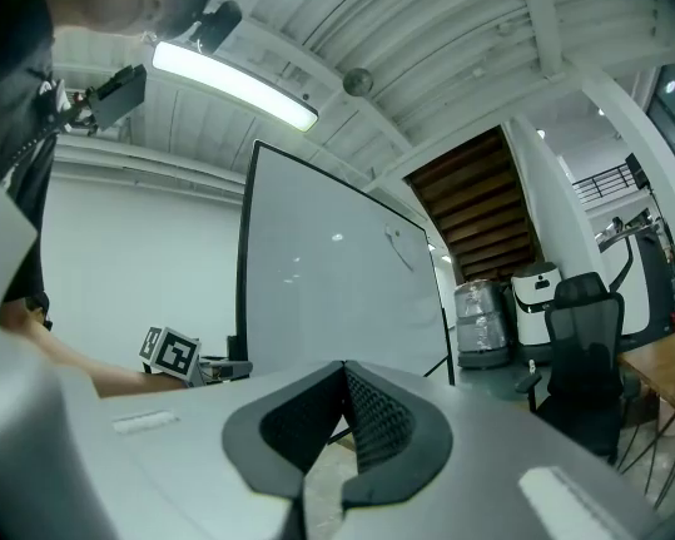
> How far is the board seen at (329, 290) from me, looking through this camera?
55.6 cm
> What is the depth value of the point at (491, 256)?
235.2 cm
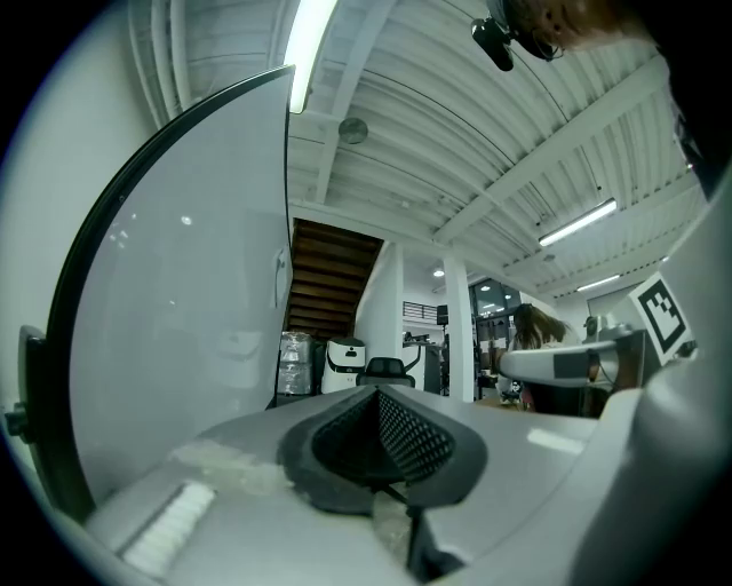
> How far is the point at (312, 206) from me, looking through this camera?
174.6 cm
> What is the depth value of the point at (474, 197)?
170.9 cm
